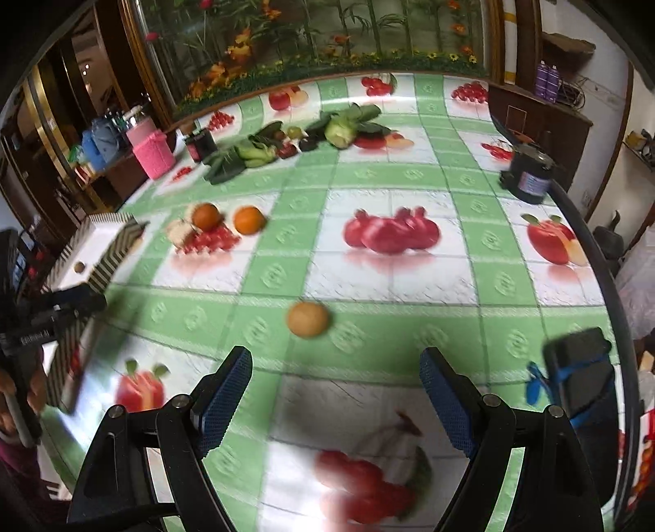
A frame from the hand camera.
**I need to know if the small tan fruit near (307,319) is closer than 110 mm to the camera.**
No.

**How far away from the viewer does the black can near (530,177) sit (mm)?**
197 mm.

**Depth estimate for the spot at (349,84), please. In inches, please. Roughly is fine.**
15 in.

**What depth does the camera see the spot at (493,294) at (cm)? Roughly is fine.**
17 cm.

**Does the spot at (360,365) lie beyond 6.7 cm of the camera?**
Yes.

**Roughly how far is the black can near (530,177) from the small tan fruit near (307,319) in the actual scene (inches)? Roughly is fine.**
11 in.

